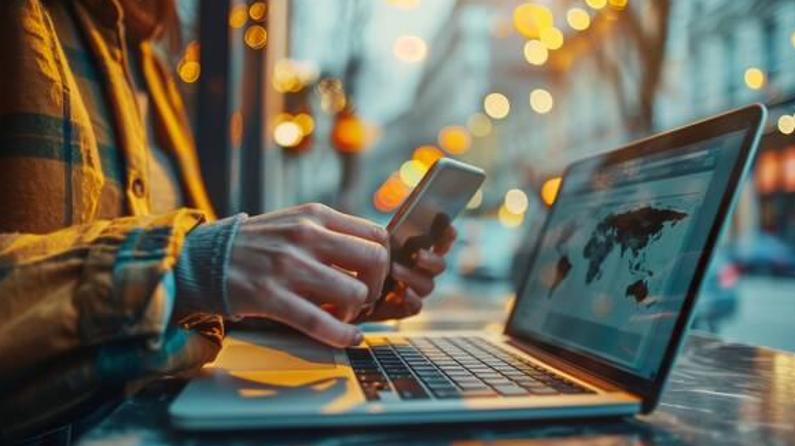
Operator: Depth to the laptop keyboard at <451, 369>, please.
A. 13.4 cm
B. 7.9 cm
C. 38.3 cm
D. 22.7 cm
Robot: C
